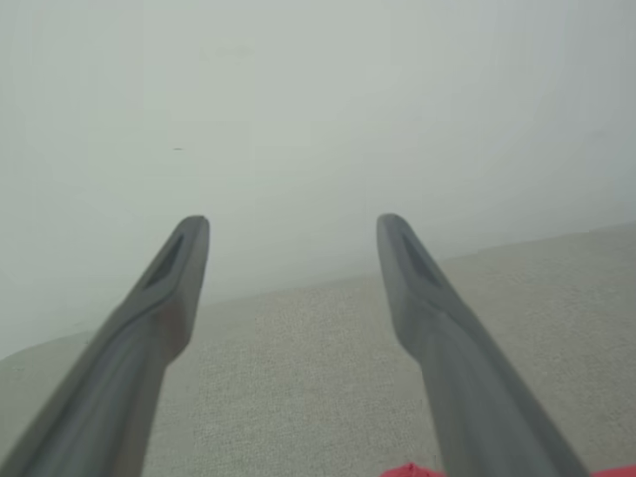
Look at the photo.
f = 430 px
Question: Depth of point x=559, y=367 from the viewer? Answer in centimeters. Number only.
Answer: 32.7

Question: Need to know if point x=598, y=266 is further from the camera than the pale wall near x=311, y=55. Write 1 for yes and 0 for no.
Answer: 0

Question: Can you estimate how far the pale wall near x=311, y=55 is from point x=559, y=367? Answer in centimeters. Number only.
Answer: 47.4

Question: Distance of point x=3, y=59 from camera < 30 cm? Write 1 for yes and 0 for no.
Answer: 0

